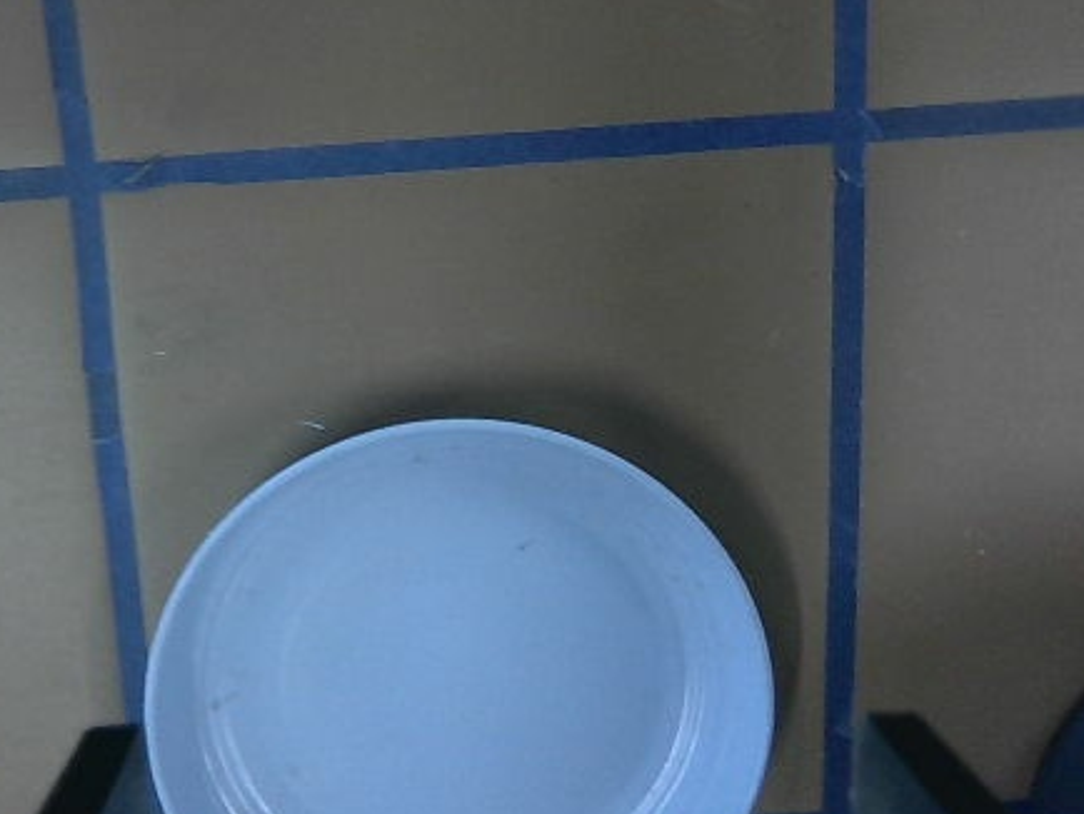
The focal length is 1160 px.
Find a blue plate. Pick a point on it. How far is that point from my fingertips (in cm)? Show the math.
Where the fingertips would meet: pixel (495, 745), depth ≈ 16.0 cm
Blue plate: pixel (458, 690), depth ≈ 38.9 cm
Forward = object depth - fingertip depth = 38.9 - 16.0 = 22.9 cm
Right of the fingertips ≈ 0.4 cm
Down from the fingertips ≈ 6.4 cm
Total distance = √(forward² + right² + down²) = √(22.9² + 0.4² + 6.4²) = 23.8 cm
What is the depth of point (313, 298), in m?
0.37
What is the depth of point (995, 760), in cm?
39.6
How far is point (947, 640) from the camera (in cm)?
38.8
